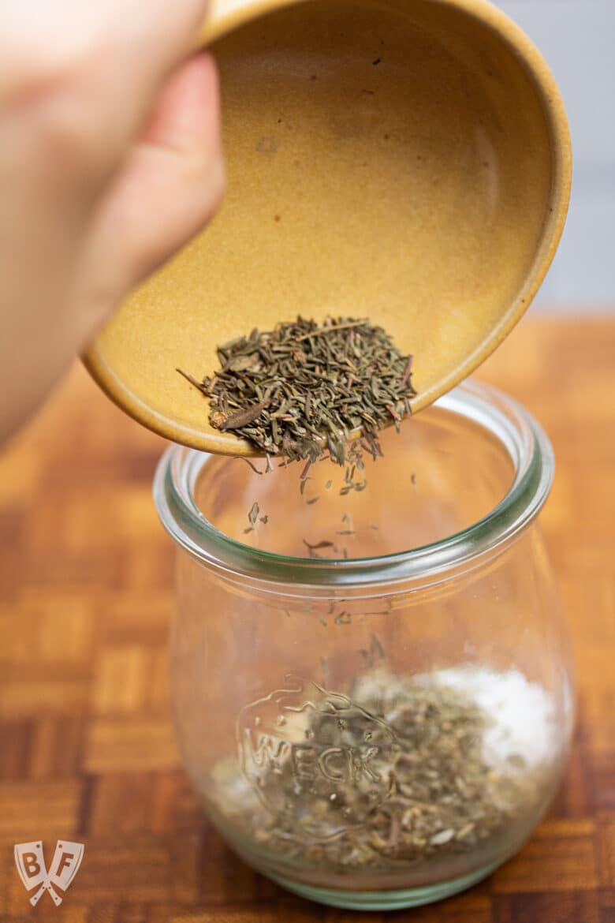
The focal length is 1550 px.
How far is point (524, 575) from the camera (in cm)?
27.7
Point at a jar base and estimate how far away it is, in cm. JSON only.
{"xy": [384, 896], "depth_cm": 27.7}
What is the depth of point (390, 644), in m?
0.27
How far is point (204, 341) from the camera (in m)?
0.28
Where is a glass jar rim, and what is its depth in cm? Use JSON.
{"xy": [380, 566], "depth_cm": 25.3}
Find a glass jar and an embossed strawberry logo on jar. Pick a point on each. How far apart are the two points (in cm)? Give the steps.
Glass jar: at (371, 653), depth ≈ 27.5 cm
Embossed strawberry logo on jar: at (316, 756), depth ≈ 26.8 cm
Difference in the image plane ≈ 2.0 cm
Depth difference = 27.5 − 26.8 = 0.7 cm
Straight-line distance = √(difference in the image plane² + depth difference²) = √(2.0² + 0.7²) = 2.1 cm
